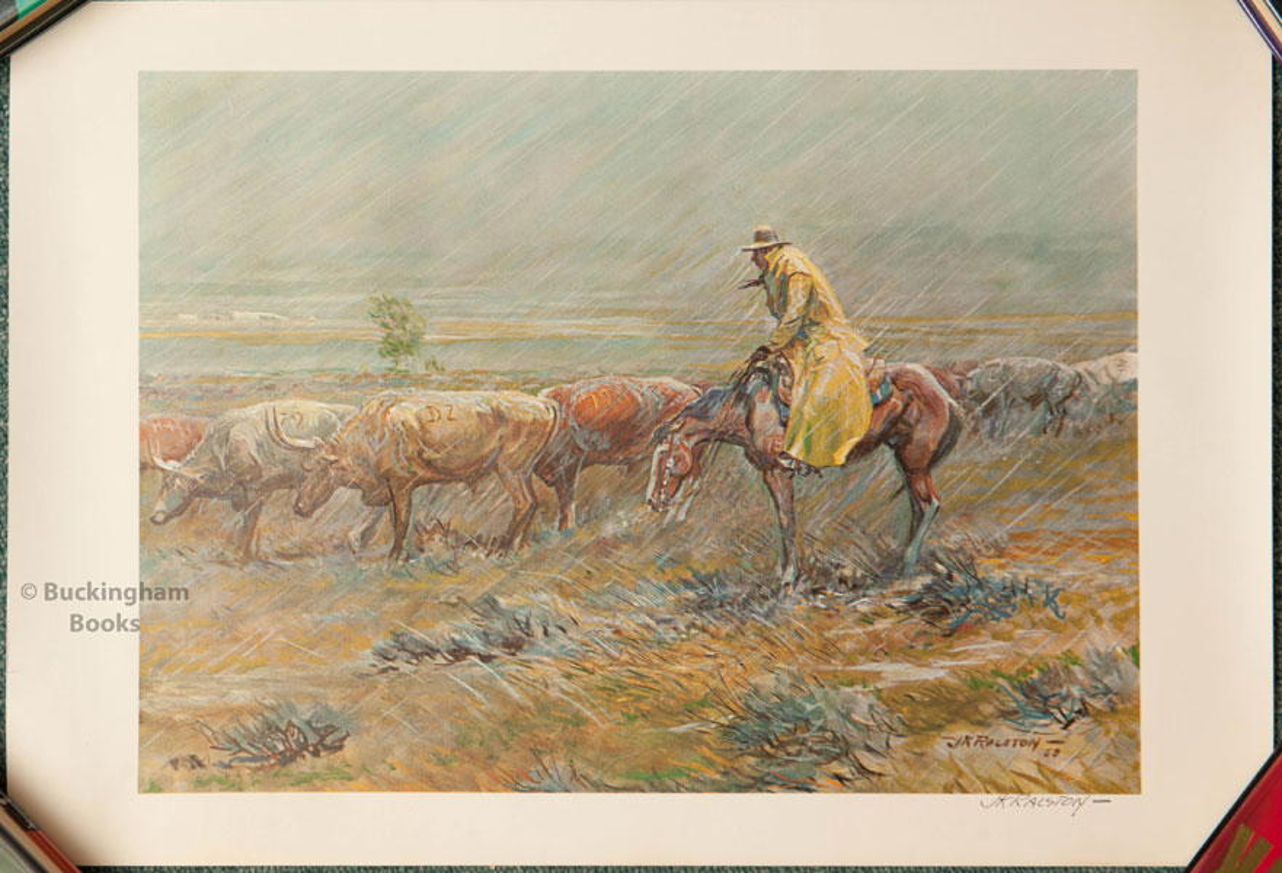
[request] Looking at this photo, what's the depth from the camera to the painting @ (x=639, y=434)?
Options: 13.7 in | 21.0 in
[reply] 21.0 in
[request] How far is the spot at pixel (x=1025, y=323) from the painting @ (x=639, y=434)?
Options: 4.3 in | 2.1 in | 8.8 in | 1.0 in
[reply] 8.8 in
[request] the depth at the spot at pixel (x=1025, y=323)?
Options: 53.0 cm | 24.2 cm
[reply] 53.0 cm
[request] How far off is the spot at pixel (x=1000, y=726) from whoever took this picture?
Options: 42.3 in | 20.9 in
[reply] 20.9 in
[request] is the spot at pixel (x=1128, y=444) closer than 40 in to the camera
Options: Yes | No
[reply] Yes
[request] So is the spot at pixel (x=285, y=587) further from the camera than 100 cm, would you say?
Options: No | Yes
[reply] No
